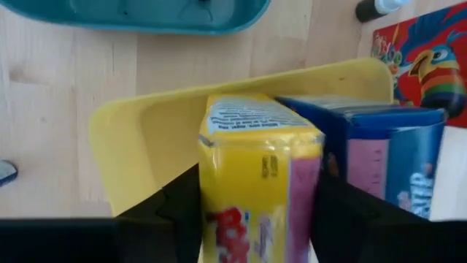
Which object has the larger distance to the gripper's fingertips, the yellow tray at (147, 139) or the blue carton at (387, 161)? The yellow tray
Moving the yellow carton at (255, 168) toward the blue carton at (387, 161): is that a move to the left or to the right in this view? Right
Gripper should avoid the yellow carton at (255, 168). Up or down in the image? Down
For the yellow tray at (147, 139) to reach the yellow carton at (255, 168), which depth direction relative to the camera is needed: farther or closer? Closer
